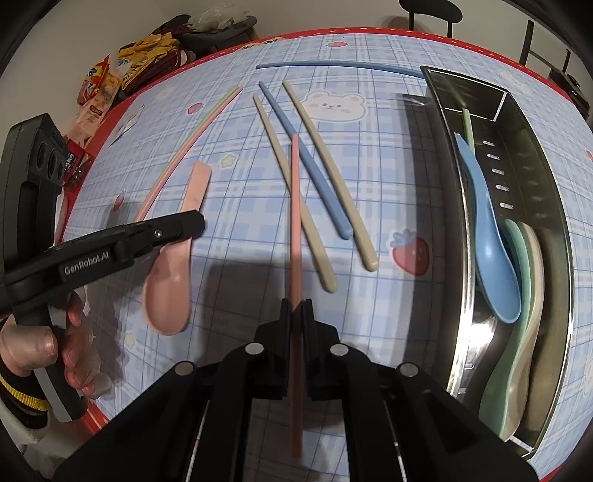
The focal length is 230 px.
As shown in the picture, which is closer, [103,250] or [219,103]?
[103,250]

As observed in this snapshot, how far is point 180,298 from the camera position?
14.8 cm

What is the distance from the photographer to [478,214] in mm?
103

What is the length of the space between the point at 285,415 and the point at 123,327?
0.17 m

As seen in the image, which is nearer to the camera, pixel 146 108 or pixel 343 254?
pixel 343 254

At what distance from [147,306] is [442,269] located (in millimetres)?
191

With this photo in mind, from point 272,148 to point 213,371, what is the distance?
0.17m

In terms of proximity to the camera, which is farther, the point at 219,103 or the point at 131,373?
the point at 219,103

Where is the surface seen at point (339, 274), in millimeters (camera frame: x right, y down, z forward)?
(27, 17, 134)

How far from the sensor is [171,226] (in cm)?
13.8

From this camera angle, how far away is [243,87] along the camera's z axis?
23.3cm

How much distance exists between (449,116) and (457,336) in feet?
0.61

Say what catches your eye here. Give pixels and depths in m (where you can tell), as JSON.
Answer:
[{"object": "steel utensil tray", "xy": [552, 207]}, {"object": "pink chopstick", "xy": [295, 207], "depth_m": 0.150}, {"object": "green spoon", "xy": [513, 333]}, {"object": "blue spoon", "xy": [489, 237], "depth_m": 0.098}]

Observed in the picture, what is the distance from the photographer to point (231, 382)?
61 millimetres

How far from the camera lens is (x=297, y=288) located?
0.13 meters

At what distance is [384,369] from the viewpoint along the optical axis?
72 millimetres

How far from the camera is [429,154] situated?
0.14m

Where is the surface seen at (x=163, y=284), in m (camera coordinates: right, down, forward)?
(-0.093, 0.027, 0.141)
